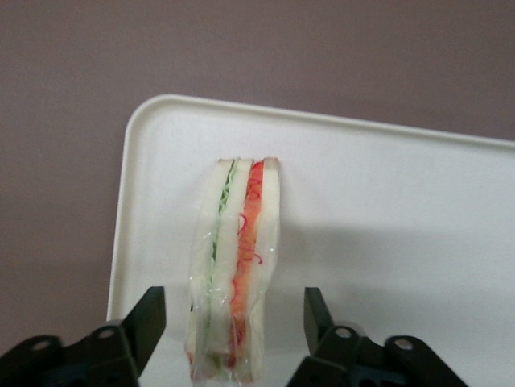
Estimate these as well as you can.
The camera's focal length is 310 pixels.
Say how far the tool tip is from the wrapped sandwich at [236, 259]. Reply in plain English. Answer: Around 2.0 cm, I'd say.
